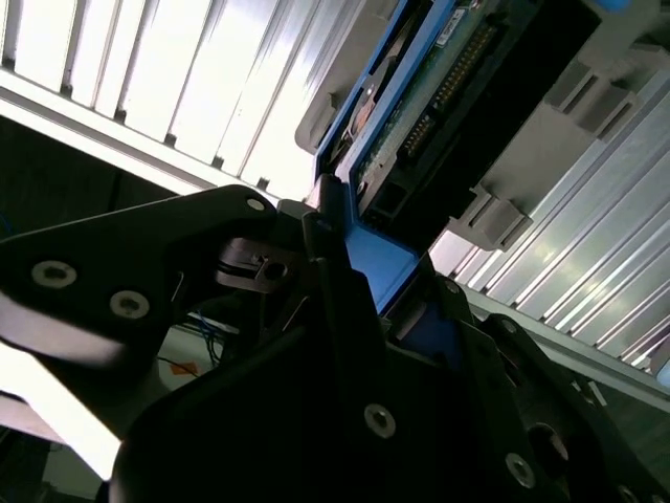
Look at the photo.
### Determine whether the spot at (493, 362) is positioned farther from the camera than the spot at (80, 65).
No

### Determine whether the ribbed table at (136, 84) is positioned farther from the camera than the spot at (522, 280).
No

### Determine whether the spot at (404, 208) is positioned farther from the camera than the spot at (163, 282).
Yes

### Determine whether the spot at (79, 208) is positioned farther from the camera than the spot at (263, 314).
Yes

### dist the spot at (80, 65) to the ribbed table at (136, 84) (meters)?
0.04 m

### If I drew a straight line from the spot at (493, 362) to the spot at (263, 314), how long would it be (meters)?
0.06 m

### Compute the norm of the vector from the spot at (163, 282) to the spot at (522, 280). Answer in meters.
0.39 m

